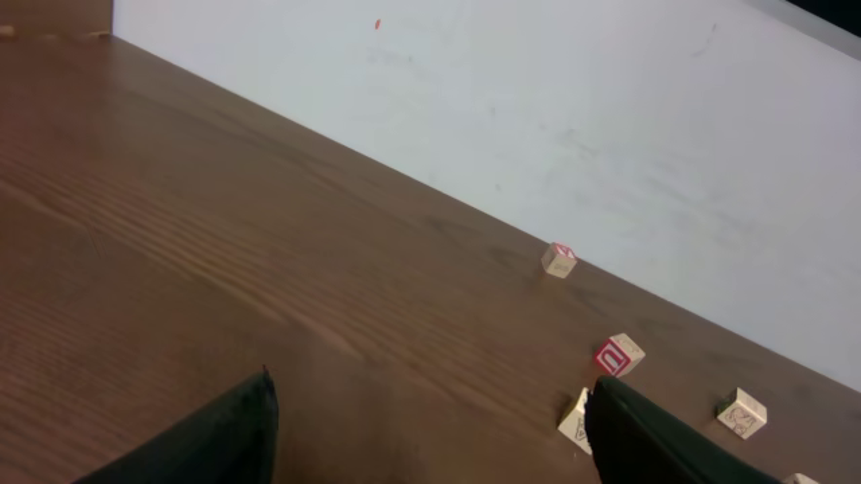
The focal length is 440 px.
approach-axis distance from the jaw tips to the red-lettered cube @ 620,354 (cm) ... 25.4
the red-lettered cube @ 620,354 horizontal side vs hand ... right
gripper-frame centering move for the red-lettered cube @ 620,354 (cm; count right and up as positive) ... [17.8, -20.4]
